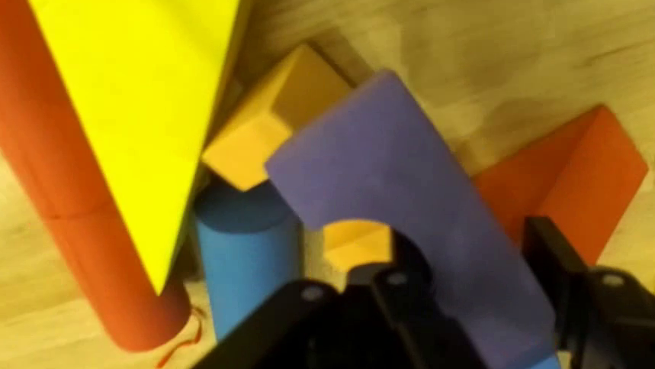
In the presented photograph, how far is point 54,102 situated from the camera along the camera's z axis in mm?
180

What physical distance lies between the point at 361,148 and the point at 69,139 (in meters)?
0.101

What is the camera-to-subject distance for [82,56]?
0.166 metres

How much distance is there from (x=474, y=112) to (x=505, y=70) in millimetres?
19

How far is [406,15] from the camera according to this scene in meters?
0.183

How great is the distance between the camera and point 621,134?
0.627ft

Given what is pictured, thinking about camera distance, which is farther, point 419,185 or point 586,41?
point 586,41

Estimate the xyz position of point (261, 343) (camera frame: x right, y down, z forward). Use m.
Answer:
(-0.012, 0.029, 0.102)

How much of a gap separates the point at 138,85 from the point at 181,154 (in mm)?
25

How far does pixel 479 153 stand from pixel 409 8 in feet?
0.203

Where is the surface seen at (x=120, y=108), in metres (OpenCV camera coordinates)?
(-0.061, -0.023, 0.173)

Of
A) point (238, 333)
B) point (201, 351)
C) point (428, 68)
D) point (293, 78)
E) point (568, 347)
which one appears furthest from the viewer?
point (201, 351)

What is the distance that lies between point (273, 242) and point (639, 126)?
0.139 meters

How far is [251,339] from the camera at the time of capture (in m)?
0.104

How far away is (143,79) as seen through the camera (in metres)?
0.167

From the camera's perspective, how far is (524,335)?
0.461 feet

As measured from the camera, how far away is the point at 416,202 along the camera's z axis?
0.463 feet

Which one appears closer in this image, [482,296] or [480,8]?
[482,296]

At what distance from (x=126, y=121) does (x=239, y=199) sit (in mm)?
48

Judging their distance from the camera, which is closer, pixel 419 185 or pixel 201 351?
pixel 419 185

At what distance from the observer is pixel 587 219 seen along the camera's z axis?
0.565 feet

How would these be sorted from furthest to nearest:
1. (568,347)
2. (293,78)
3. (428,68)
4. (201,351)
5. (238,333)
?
(201,351) > (428,68) > (293,78) > (568,347) > (238,333)

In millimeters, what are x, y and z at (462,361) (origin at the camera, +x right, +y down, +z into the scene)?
(22, 29, 89)
